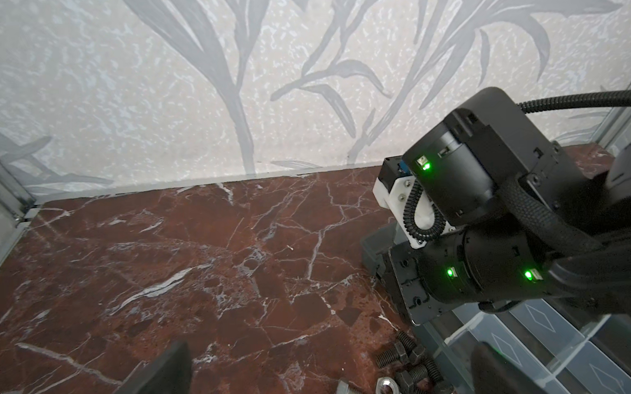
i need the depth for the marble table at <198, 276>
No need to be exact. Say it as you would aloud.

Thirty-nine centimetres.

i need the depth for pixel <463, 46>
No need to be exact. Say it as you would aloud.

Forty-six centimetres.

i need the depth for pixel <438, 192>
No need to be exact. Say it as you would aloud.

Seventeen centimetres.

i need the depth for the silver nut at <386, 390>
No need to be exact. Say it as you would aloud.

Twenty-nine centimetres.

